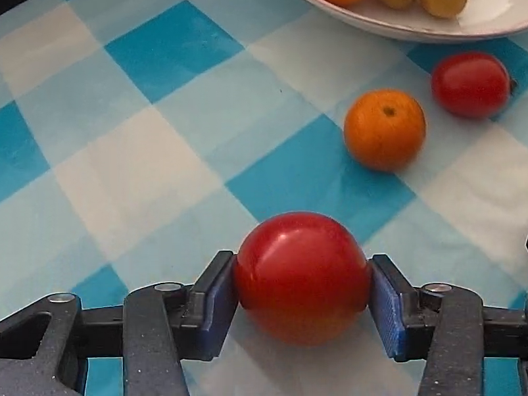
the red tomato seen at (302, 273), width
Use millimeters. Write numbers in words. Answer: Thirty-nine millimetres
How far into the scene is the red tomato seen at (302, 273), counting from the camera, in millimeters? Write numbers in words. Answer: One hundred twenty-eight millimetres
